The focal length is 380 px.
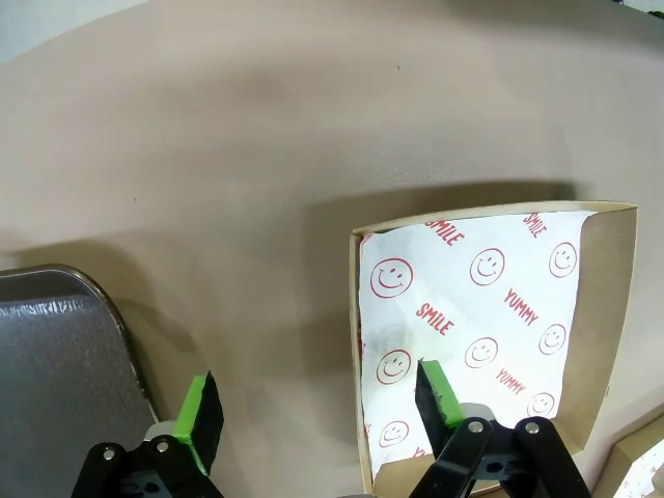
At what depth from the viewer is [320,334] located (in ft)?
0.54

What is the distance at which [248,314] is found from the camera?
16.0 cm

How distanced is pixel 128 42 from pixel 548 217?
0.664 ft

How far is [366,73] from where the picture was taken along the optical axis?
13.8 centimetres

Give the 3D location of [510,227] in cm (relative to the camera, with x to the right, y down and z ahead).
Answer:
(8.2, -1.3, 15.2)

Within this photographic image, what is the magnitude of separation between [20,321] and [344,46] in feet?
0.68

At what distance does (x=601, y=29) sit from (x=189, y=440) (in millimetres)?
257

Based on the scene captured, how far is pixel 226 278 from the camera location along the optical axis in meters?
0.15

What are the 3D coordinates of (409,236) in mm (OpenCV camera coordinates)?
(34, -8, 150)

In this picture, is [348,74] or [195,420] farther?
[348,74]

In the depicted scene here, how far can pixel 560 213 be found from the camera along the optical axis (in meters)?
0.15

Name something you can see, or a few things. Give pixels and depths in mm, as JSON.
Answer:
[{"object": "grey tray", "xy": [58, 364], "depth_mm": 158}]

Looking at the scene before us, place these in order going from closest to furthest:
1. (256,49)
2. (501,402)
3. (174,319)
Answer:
1. (256,49)
2. (174,319)
3. (501,402)

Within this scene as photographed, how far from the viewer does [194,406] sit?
4.19 inches

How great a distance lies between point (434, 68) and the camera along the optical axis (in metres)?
0.14

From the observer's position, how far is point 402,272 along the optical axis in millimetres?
156

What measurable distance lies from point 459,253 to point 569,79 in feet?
0.35

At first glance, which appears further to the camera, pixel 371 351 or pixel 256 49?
pixel 371 351
